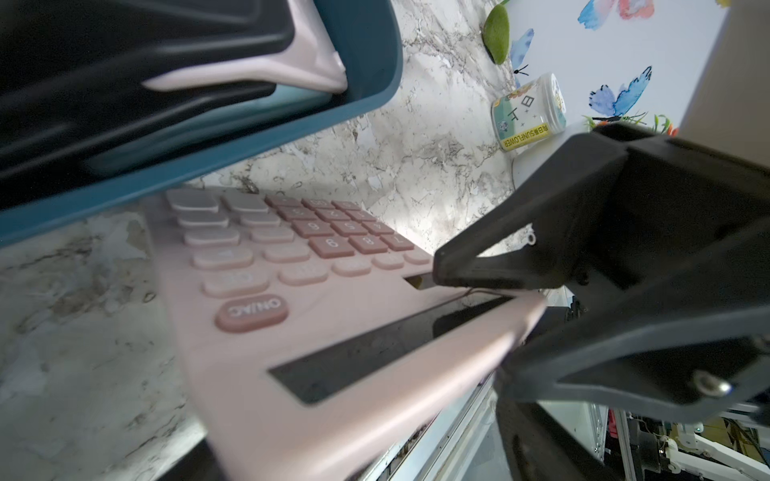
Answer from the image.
> you're the gripper. is the dark teal storage box at <362, 25> less than 0.3 m from your fingertips?
1: No
2: Yes
2: Yes
